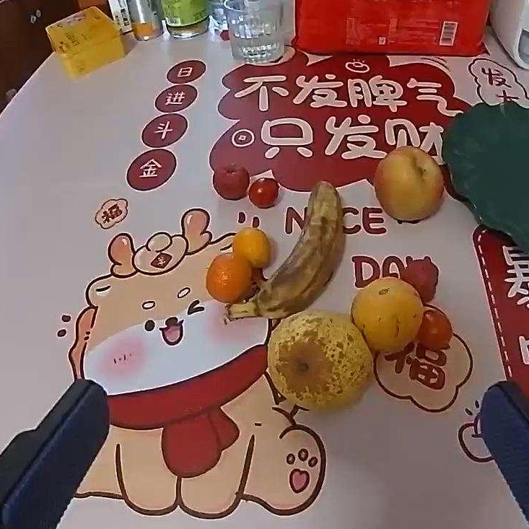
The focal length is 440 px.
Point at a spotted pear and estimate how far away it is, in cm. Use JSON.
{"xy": [320, 362], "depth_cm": 27.4}
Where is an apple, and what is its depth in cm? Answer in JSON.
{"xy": [410, 182], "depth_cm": 36.5}
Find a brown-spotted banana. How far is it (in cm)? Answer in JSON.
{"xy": [302, 258], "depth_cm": 34.5}
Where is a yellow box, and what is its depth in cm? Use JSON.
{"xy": [85, 41], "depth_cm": 57.5}
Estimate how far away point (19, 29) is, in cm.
140.9
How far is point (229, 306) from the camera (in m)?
0.347
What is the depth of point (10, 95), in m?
1.430
